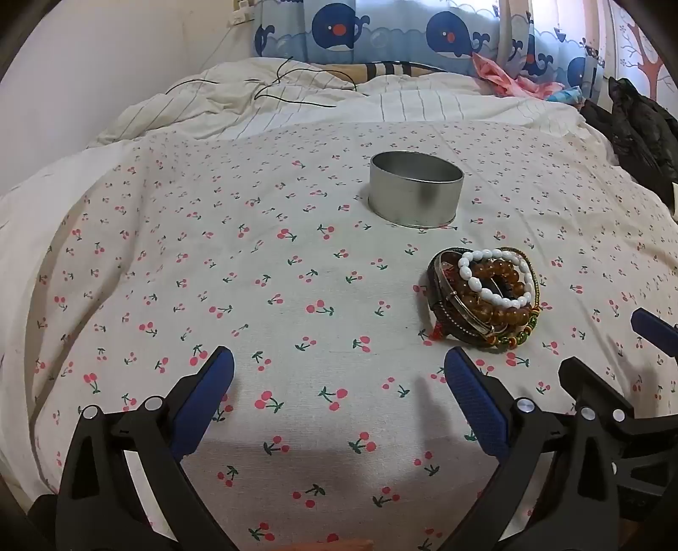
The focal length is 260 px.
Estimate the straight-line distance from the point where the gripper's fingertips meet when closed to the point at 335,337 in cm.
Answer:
3.4

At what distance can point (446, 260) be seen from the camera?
174 millimetres

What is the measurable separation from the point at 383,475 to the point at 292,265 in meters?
0.168

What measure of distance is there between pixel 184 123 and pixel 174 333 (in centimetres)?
65.0

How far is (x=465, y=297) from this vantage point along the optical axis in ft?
0.504

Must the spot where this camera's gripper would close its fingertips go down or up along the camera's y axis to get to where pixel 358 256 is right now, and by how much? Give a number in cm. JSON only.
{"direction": "up", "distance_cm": 5.1}

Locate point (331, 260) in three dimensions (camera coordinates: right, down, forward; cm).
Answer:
(-0.5, -1.3, 21.5)

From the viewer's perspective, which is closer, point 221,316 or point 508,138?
point 221,316

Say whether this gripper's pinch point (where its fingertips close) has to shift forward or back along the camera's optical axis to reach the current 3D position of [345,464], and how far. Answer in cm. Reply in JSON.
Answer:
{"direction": "back", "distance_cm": 3.4}

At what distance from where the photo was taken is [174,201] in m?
0.313

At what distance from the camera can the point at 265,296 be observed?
0.193m

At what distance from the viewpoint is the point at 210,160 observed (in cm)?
42.4

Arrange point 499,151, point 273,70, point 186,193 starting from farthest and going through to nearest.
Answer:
1. point 273,70
2. point 499,151
3. point 186,193

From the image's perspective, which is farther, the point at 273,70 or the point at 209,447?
the point at 273,70

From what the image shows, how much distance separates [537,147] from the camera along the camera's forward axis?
37.3cm

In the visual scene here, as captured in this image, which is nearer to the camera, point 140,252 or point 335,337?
point 335,337

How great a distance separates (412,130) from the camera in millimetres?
424

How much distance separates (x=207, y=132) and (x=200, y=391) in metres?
0.725

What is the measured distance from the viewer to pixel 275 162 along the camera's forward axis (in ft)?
1.160

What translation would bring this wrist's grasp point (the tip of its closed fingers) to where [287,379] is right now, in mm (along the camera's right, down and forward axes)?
(-28, 24, 7)

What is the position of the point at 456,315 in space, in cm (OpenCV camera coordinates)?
(7.5, 2.5, 15.2)

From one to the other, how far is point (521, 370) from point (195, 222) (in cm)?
34.6

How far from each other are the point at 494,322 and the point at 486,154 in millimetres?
362

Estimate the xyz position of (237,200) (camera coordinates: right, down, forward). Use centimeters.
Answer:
(-12.2, -9.3, 29.5)

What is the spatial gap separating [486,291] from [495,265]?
1.49 inches

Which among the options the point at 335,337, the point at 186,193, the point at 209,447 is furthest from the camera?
the point at 186,193

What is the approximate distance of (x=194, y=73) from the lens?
24.82 inches
